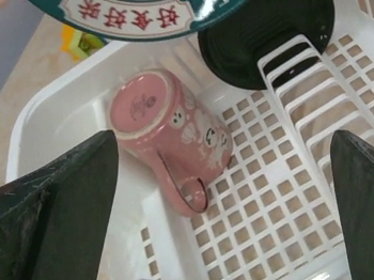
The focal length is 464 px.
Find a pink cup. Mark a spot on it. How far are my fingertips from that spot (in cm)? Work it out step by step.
Where the fingertips would meet: pixel (224, 139), depth ≈ 14.9 cm
Pink cup: pixel (168, 126), depth ≈ 42.3 cm
Forward = object depth - fingertip depth = 42.3 - 14.9 = 27.4 cm
Right of the fingertips ≈ -5.9 cm
Down from the fingertips ≈ 2.6 cm
Straight-line distance = √(forward² + right² + down²) = √(27.4² + (-5.9)² + 2.6²) = 28.1 cm
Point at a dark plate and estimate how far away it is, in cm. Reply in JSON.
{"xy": [269, 25], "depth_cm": 50.0}
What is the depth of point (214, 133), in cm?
48.0
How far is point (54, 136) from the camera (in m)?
0.50
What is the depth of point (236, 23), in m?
0.48
